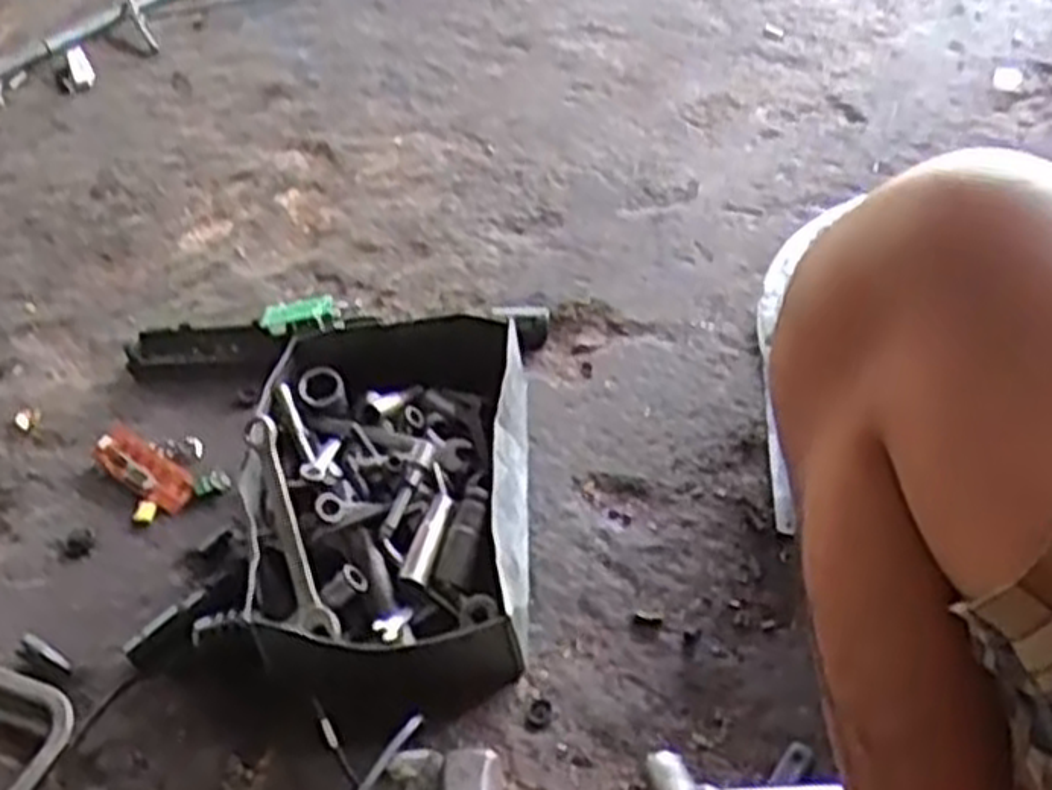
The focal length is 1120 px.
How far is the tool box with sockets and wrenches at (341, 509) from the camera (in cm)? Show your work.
Opposite edges: (359, 324), (361, 704)
Real size ≈ 31.7 cm
Size in the image = √((361 − 359)² + (704 − 324)²) = 380 px
Distance = focal length × real size / size in the image = 1120 × 31.7 / 380 = 93.4 cm
